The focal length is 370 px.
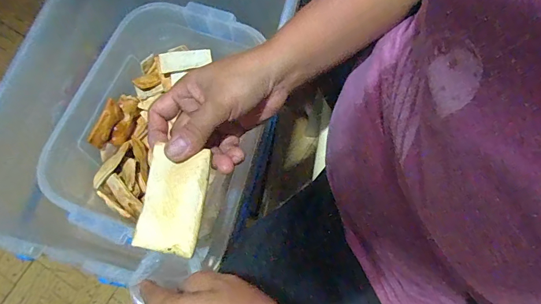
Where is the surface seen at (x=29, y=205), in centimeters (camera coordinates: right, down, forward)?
(-34.2, 7.6, 52.3)

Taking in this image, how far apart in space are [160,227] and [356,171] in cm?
17.7

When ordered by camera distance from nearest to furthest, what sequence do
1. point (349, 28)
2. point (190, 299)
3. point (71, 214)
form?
point (190, 299) < point (349, 28) < point (71, 214)

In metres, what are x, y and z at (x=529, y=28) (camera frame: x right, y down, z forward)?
(0.125, -0.060, 0.178)

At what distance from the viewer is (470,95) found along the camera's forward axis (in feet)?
0.673

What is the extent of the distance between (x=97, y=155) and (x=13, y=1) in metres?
1.059

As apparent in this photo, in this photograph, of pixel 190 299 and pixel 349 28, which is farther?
pixel 349 28

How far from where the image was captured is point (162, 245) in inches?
10.95

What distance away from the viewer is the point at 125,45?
0.574 meters

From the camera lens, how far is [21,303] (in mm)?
864

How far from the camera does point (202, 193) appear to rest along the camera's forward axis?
11.55 inches

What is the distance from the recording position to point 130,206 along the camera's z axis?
1.884 feet

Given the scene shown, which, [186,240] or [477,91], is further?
[186,240]

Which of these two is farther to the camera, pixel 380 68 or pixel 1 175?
pixel 1 175

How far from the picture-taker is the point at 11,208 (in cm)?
49.1

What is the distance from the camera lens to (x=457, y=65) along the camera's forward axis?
8.56 inches

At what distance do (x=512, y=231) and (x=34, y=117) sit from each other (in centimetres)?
56.4

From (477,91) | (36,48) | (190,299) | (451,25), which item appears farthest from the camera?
(36,48)

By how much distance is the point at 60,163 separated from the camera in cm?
52.4

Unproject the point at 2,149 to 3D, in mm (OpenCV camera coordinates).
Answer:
(-345, -3, 473)

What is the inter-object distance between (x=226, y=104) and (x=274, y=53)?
5.9 centimetres

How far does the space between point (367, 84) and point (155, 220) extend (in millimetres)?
225

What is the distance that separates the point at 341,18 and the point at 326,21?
0.045 ft
